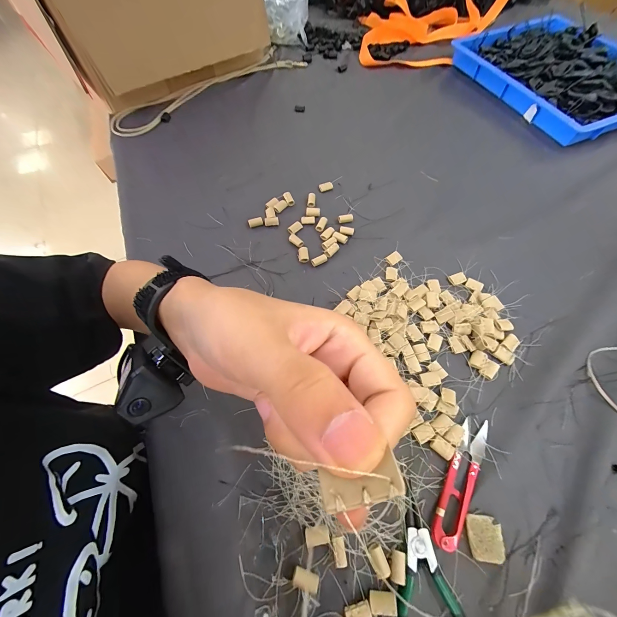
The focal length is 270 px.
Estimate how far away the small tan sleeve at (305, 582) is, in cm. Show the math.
Edges: (293, 575), (318, 587)
Real size ≈ 2.3 cm
Size in pixels = √((318 - 293)² + (587 - 575)²) = 28 px
Depth = focal length · real size / size in pixels = 270 · 2.3 / 28 = 22.2 cm
